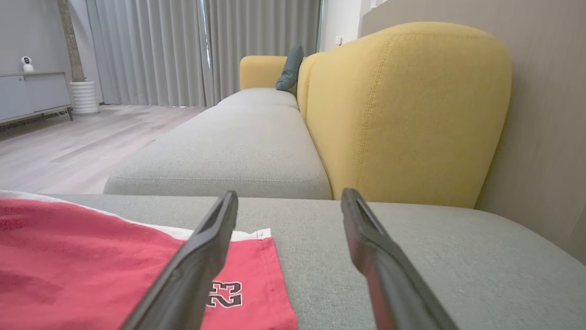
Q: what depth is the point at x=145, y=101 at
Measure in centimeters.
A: 370.2 cm or so.
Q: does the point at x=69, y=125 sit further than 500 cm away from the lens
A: no
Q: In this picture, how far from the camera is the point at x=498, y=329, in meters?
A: 0.216 m or so.
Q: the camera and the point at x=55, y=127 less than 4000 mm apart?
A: yes
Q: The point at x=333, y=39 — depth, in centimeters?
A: It's roughly 249.4 cm from the lens.
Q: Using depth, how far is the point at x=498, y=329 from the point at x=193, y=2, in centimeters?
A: I get 409.9 cm.
